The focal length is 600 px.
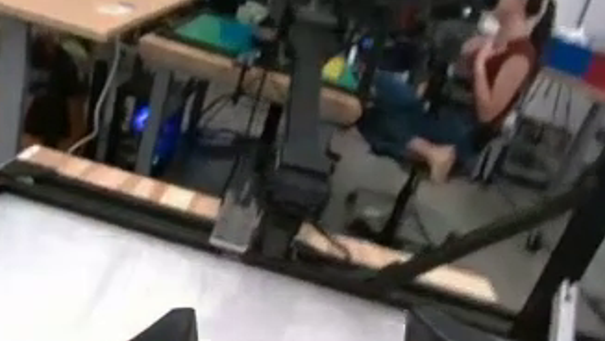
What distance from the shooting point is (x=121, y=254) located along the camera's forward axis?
2.357 ft

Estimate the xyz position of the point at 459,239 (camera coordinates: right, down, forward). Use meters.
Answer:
(0.203, 0.093, 0.801)

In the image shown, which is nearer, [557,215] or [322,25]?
[322,25]

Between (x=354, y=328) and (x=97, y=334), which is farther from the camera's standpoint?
(x=354, y=328)

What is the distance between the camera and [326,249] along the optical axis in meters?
0.856

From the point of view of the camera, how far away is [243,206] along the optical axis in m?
0.911

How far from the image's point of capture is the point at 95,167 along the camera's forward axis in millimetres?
936

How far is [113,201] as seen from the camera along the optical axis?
823 millimetres

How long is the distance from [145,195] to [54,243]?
22.1 centimetres

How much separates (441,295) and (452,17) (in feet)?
1.398

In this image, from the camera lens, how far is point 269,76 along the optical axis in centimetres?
205.4

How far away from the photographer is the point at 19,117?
221.9 centimetres

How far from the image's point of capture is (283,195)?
0.769 m

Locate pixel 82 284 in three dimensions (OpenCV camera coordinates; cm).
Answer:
(-24.4, 12.5, 63.2)

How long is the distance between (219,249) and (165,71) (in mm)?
1469

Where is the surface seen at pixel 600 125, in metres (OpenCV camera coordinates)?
(2.089, -0.304, 4.484)

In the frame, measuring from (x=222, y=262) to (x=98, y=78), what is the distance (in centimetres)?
221.3

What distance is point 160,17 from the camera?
2.451 m

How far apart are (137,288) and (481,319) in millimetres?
468

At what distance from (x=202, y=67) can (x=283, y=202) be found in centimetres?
137.3

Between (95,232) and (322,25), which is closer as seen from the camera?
(322,25)
